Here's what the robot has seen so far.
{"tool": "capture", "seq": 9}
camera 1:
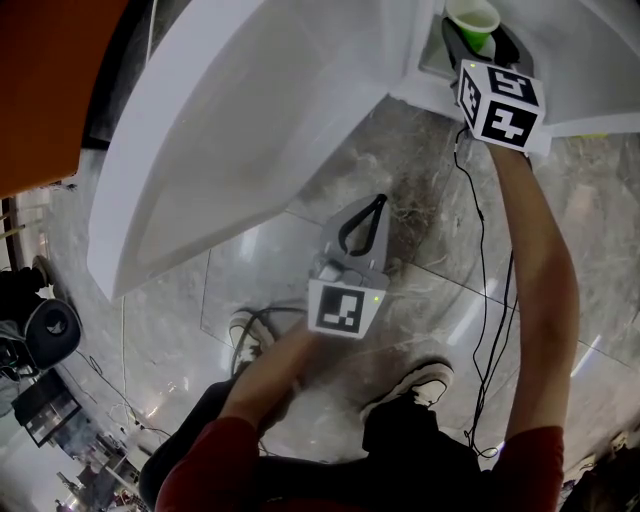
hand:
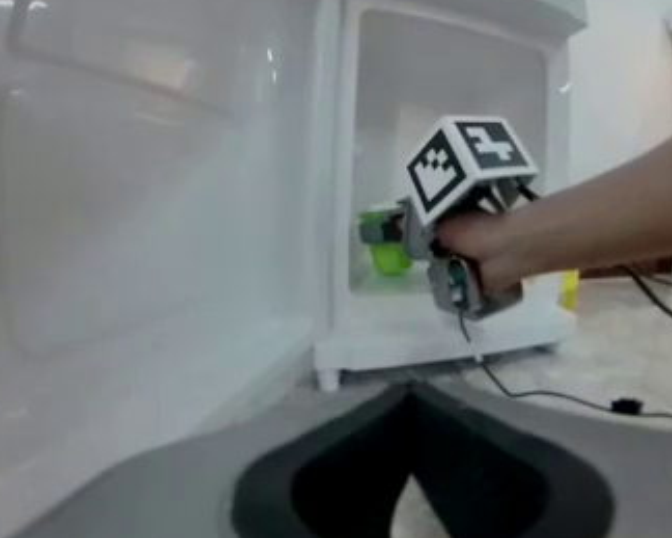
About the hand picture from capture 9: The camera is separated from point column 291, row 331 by 243 mm.
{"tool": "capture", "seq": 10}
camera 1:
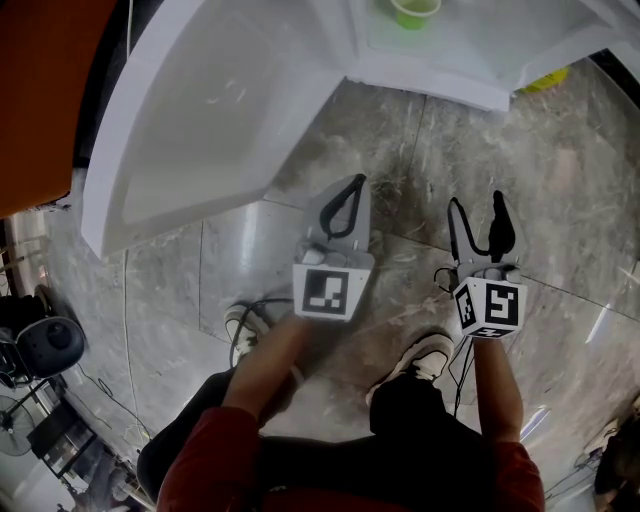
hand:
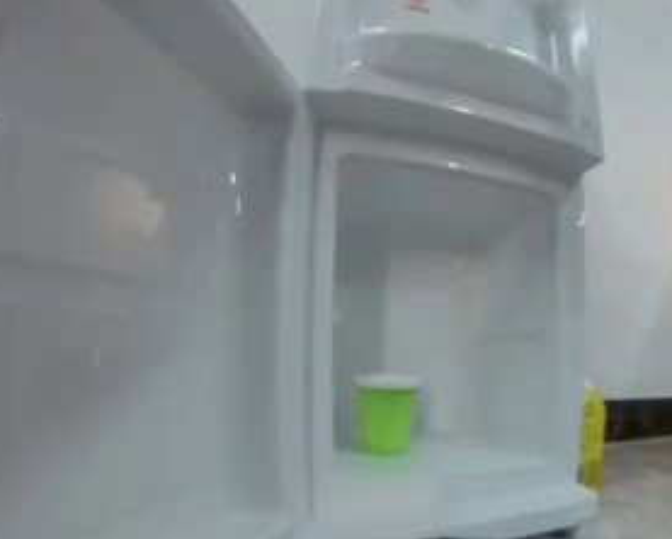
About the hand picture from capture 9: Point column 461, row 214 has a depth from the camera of 231 mm.
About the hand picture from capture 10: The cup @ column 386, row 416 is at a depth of 340 mm.
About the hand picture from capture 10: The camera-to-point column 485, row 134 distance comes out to 325 mm.
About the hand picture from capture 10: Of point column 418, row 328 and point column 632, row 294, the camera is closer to point column 418, row 328.
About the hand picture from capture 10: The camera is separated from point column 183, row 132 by 225 mm.
